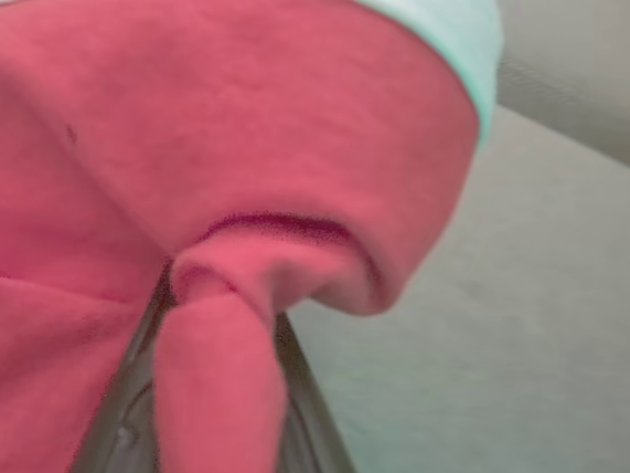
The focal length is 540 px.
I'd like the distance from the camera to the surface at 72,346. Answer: around 3.4 in
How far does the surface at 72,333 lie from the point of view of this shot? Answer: around 3.4 in
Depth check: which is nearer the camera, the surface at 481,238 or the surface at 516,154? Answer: the surface at 481,238
